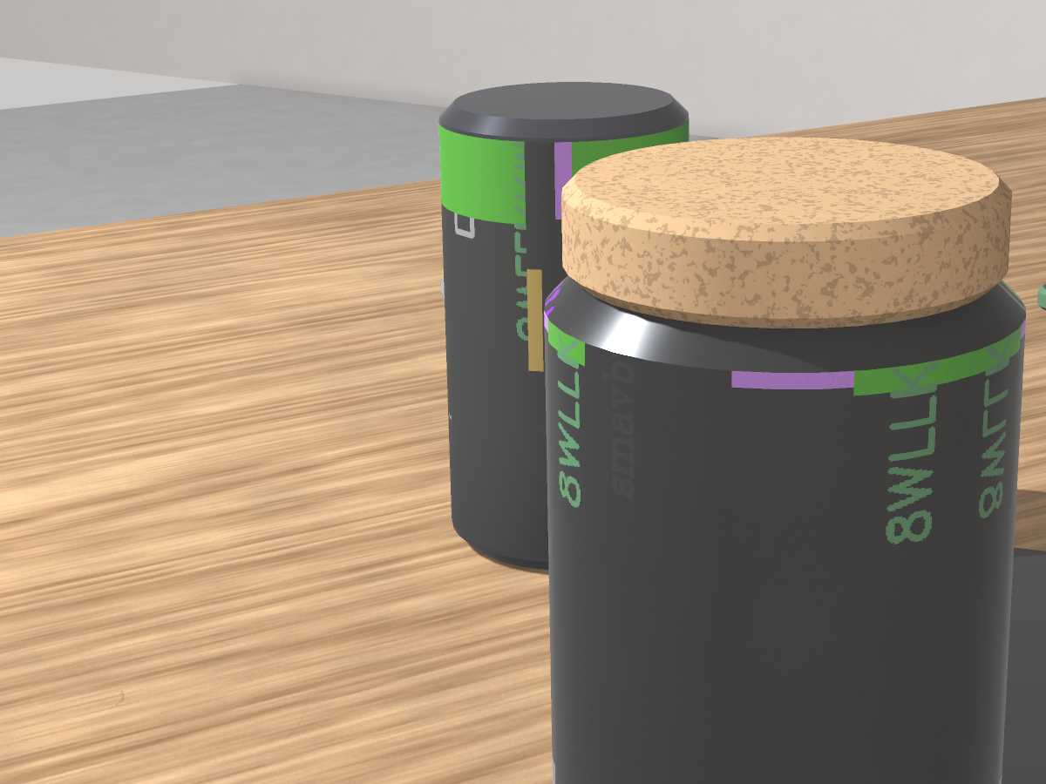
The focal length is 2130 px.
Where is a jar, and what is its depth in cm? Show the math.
Position in the image: (782, 465)
Edge pixels: (546, 460), (1017, 460)
Apparent size = 1017 - 546 = 471 px
True size ≈ 7.1 cm
Distance = focal length × true size / apparent size = 2130 × 7.1 / 471 = 32.1 cm
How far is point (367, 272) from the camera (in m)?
0.885
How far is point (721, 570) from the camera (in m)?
0.306
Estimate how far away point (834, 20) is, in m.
4.135
